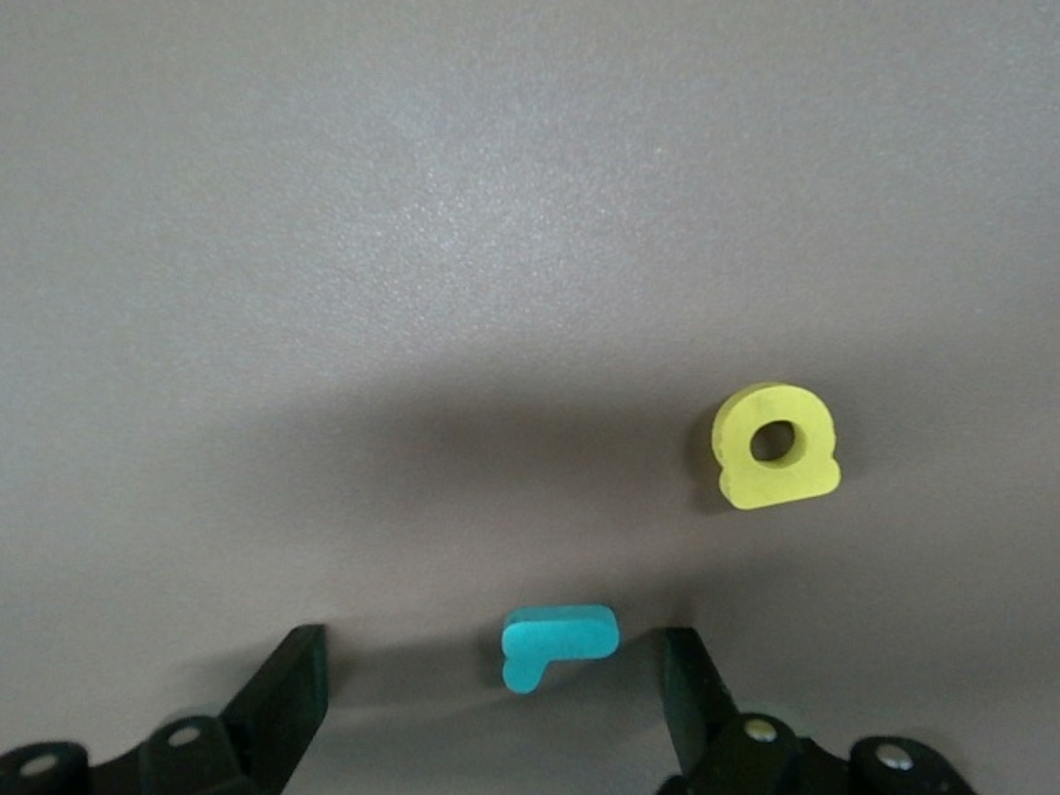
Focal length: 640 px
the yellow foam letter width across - 26 mm.
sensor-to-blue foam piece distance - 139 mm.
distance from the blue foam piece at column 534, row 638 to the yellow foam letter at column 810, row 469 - 70 mm.
